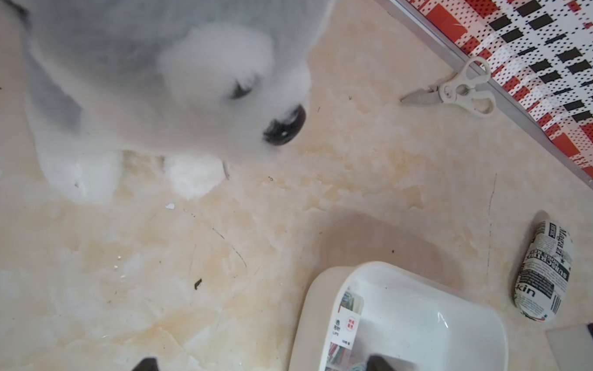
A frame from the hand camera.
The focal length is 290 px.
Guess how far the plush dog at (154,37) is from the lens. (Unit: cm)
6.7 cm
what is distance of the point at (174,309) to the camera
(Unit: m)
0.232 m
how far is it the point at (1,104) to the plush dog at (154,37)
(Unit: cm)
21.8 cm
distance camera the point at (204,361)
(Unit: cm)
23.9 cm
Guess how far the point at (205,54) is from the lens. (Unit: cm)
7.4 cm
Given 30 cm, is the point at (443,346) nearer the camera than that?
no
